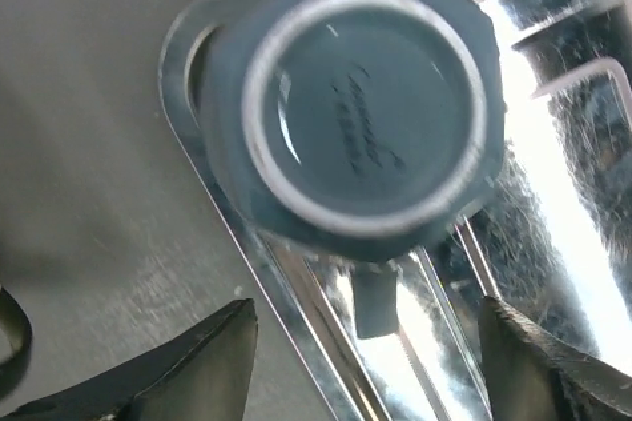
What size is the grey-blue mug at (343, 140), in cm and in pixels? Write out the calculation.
Physical size ≈ 6.1 cm
Edge pixels: (258, 227), (477, 7)
Apparent size = √((477 - 258)² + (227 - 7)²) = 310 px
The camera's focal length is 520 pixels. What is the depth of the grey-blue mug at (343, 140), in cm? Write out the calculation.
Distance = focal length · physical size / apparent size = 520 · 6.1 / 310 = 10.2 cm
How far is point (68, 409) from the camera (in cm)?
7.3
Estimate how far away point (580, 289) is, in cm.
23.8
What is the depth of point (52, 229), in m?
0.209
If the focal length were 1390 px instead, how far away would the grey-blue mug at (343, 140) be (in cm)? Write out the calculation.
Distance = focal length · physical size / apparent size = 1390 · 6.1 / 310 = 27.4 cm
